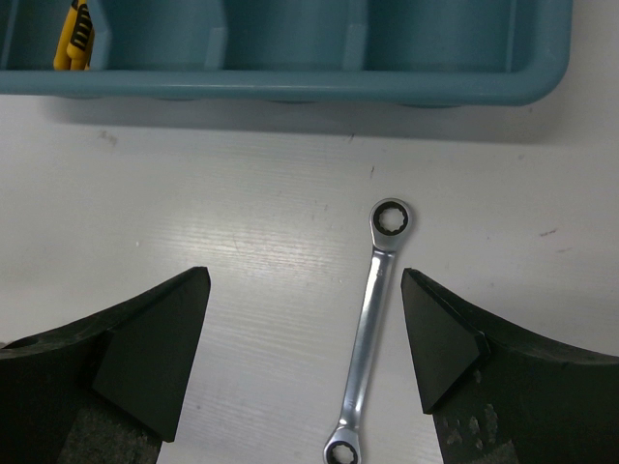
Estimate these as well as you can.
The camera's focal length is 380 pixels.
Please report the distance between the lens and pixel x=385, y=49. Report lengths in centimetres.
Somewhere near 32.2 cm.
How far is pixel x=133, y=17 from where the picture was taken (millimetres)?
Estimated at 368 mm.
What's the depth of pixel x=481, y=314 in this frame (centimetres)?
Its depth is about 9.6 cm.
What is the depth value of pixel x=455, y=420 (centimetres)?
Close to 9.2 cm.
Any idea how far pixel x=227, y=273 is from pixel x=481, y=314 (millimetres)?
Around 287 mm, point to point.
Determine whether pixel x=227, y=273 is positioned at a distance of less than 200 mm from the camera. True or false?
false
